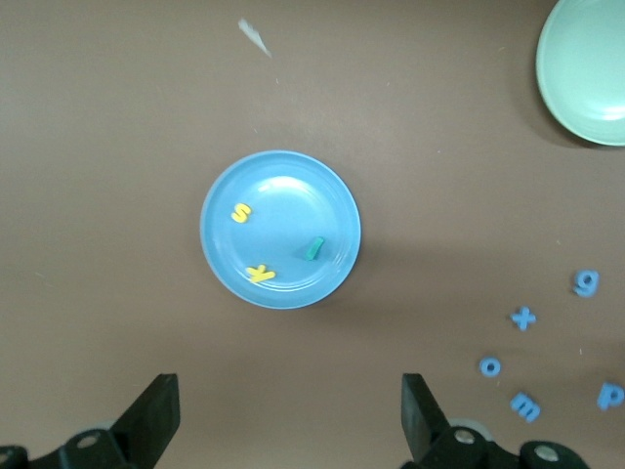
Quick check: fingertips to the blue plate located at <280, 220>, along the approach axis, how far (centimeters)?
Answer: 32.4 centimeters or so.
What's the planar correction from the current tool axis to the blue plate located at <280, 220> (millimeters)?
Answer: You'd move 34 millimeters to the left and 58 millimeters up.
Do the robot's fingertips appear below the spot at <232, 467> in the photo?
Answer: No.
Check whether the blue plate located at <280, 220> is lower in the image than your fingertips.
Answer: No.
